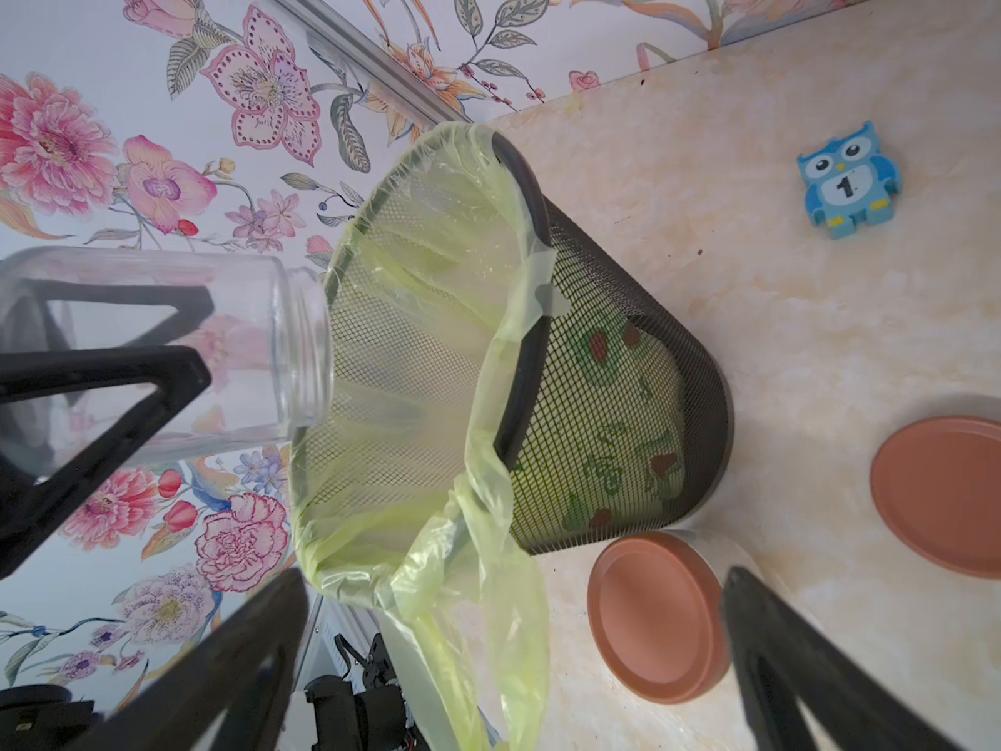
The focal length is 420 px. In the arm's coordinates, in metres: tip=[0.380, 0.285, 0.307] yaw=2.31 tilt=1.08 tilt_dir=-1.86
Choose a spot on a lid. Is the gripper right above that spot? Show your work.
Lid: at (978, 496)
Going straight down, the gripper lands at: (808, 568)
Error right in the picture ≈ 0.091 m
Error up in the picture ≈ 0.036 m
Picture right, in the arm's axes = (cos(yaw), sin(yaw)) = (cos(2.31), sin(2.31)) = (-0.674, 0.739)
Picture up, in the arm's axes = (-sin(yaw), cos(yaw)) = (-0.739, -0.674)
Move = error right * picture right + error up * picture up = 0.091 * (-0.674, 0.739) + 0.036 * (-0.739, -0.674) = (-0.088, 0.043) m
New position = tip + move = (0.380, 0.285) + (-0.088, 0.043) = (0.292, 0.328) m
Distance to move = sqrt((-0.088)^2 + 0.043^2) = 0.098 m
Lined up (within 0.02 m)? 0.098 >= 0.02, so no
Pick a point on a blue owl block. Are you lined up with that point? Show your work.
Blue owl block: at (853, 181)
Going straight down, the gripper lands at: (808, 568)
Error right in the picture ≈ 0.087 m
Error up in the picture ≈ 0.241 m
Picture right, in the arm's axes = (cos(yaw), sin(yaw)) = (cos(2.31), sin(2.31)) = (-0.674, 0.739)
Picture up, in the arm's axes = (-sin(yaw), cos(yaw)) = (-0.739, -0.674)
Move = error right * picture right + error up * picture up = 0.087 * (-0.674, 0.739) + 0.241 * (-0.739, -0.674) = (-0.237, -0.098) m
New position = tip + move = (0.380, 0.285) + (-0.237, -0.098) = (0.143, 0.187) m
Distance to move = sqrt((-0.237)^2 + (-0.098)^2) = 0.256 m
Lined up (within 0.02 m)? 0.256 >= 0.02, so no
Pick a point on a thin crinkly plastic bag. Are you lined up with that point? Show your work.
Thin crinkly plastic bag: at (440, 267)
Going straight down, the gripper lands at: (808, 568)
Error right in the picture ≈ -0.149 m
Error up in the picture ≈ 0.188 m
Picture right, in the arm's axes = (cos(yaw), sin(yaw)) = (cos(2.31), sin(2.31)) = (-0.674, 0.739)
Picture up, in the arm's axes = (-sin(yaw), cos(yaw)) = (-0.739, -0.674)
Move = error right * picture right + error up * picture up = -0.149 * (-0.674, 0.739) + 0.188 * (-0.739, -0.674) = (-0.039, -0.237) m
New position = tip + move = (0.380, 0.285) + (-0.039, -0.237) = (0.341, 0.048) m
Distance to move = sqrt((-0.039)^2 + (-0.237)^2) = 0.240 m
Lined up (within 0.02 m)? 0.240 >= 0.02, so no
